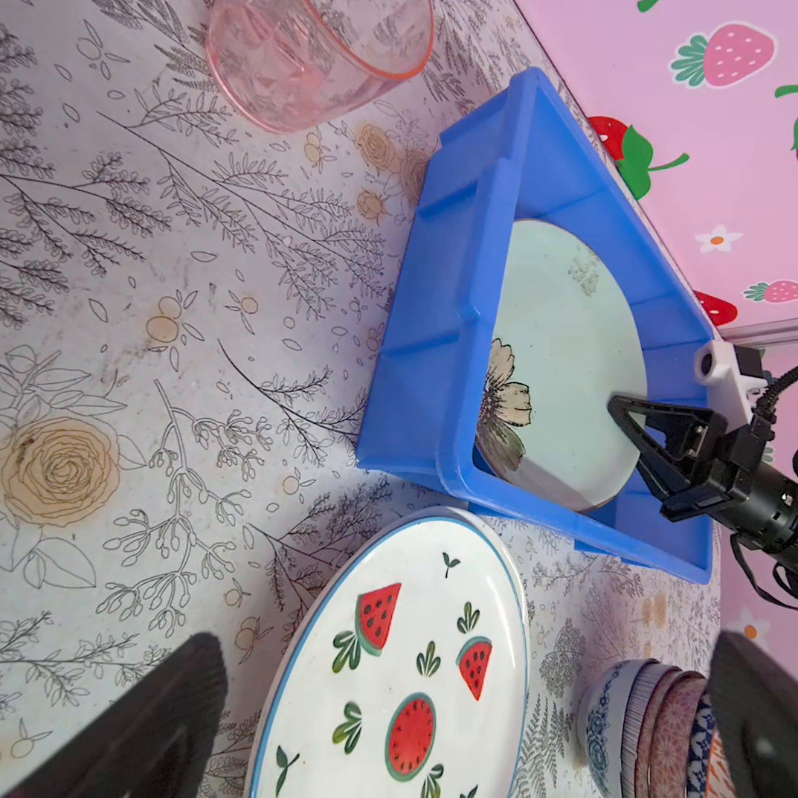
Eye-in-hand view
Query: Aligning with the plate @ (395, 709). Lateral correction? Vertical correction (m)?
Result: left by 0.040; down by 0.191
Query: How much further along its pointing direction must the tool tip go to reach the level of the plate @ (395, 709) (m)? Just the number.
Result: 0.109
